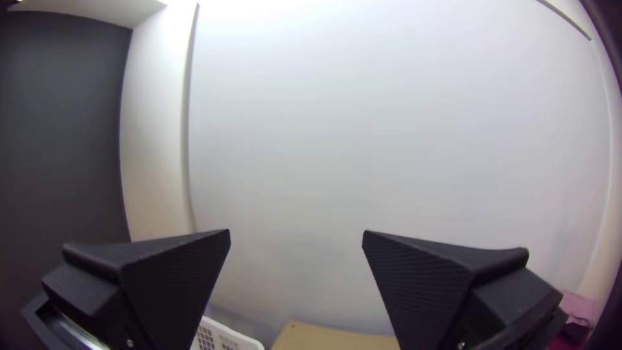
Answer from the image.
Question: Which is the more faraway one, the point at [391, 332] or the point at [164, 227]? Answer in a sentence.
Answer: Of the two, the point at [391, 332] and the point at [164, 227], the farther is the point at [164, 227].

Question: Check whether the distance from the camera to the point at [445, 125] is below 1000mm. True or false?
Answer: true

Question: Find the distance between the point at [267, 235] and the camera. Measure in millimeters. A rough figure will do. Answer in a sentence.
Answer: The range from the camera to the point at [267, 235] is 683mm.

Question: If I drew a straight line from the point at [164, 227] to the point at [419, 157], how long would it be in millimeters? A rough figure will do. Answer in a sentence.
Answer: The Euclidean distance from the point at [164, 227] to the point at [419, 157] measures 991mm.

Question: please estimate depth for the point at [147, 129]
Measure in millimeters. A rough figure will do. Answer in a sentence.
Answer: In camera coordinates, the point at [147, 129] has a depth of 804mm.

